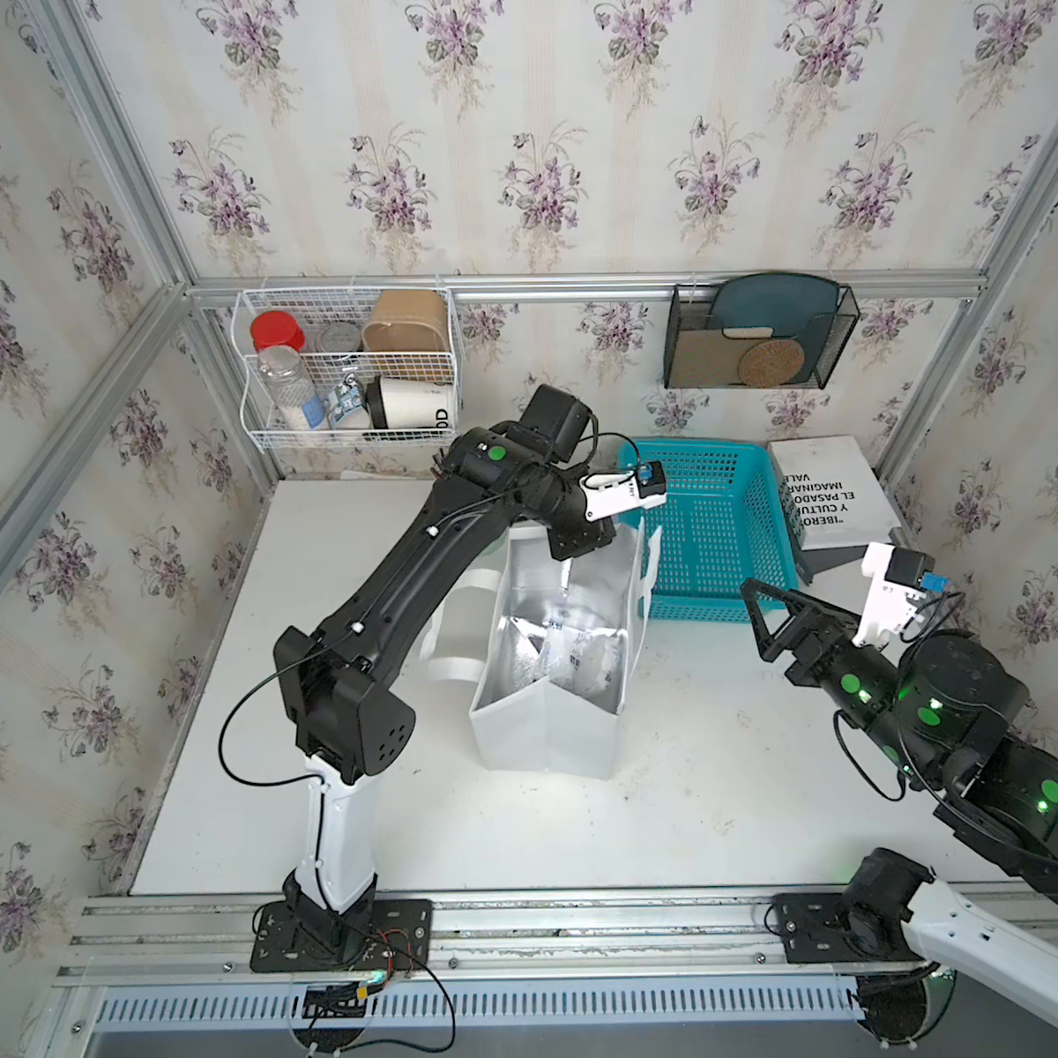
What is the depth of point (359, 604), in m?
0.512
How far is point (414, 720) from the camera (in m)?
0.564
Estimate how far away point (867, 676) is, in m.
0.527
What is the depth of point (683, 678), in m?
0.967
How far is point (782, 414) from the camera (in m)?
1.190
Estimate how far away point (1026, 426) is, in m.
0.946
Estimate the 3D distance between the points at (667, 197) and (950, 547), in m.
0.737
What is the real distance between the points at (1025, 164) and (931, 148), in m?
0.134
